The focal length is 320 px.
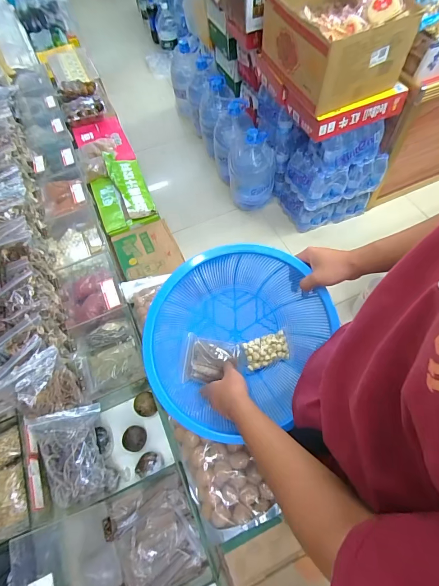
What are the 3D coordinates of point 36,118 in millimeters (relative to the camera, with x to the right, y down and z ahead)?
(-701, -670, 1239)

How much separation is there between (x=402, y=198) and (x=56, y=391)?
6.162 ft

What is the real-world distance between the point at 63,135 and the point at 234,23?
94.2 centimetres

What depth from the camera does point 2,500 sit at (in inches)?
22.15

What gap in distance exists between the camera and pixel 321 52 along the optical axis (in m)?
1.013

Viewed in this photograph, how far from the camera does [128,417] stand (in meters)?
0.798

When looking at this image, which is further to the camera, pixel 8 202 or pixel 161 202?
pixel 161 202

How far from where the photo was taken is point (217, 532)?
0.591 meters

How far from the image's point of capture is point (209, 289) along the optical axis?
2.196 feet

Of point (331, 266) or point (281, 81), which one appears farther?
point (281, 81)

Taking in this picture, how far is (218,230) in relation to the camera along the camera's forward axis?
1802 mm

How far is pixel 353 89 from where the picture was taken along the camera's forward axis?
44.78 inches

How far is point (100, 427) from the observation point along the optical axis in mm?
759

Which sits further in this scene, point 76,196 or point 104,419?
point 76,196

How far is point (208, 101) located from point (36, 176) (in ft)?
3.454

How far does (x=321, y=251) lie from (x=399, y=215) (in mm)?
1456

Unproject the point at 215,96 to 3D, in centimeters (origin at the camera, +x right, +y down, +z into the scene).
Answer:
(-2.1, -103.0, 169.3)

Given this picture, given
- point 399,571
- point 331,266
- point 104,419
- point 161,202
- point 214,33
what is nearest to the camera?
point 399,571

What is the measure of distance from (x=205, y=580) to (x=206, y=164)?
92.51 inches

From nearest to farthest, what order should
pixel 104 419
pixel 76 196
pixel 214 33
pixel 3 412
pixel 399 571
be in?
pixel 399 571, pixel 3 412, pixel 104 419, pixel 76 196, pixel 214 33

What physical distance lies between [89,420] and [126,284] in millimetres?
361

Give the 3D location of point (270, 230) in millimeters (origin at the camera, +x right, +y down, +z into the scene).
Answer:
(292, -352, 1828)

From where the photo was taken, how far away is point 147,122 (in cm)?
221.2
